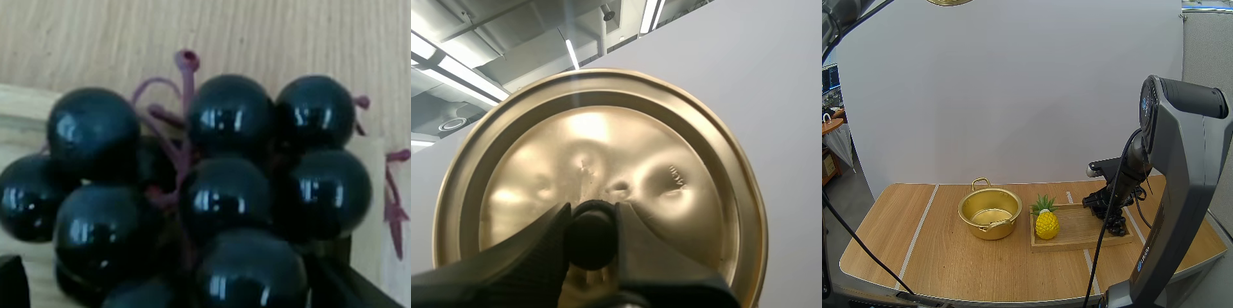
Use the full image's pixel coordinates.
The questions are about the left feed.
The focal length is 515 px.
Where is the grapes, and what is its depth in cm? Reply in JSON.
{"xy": [199, 190], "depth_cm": 9.6}
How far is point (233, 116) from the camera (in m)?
0.106
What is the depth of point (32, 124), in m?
0.138
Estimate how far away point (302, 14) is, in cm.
16.7
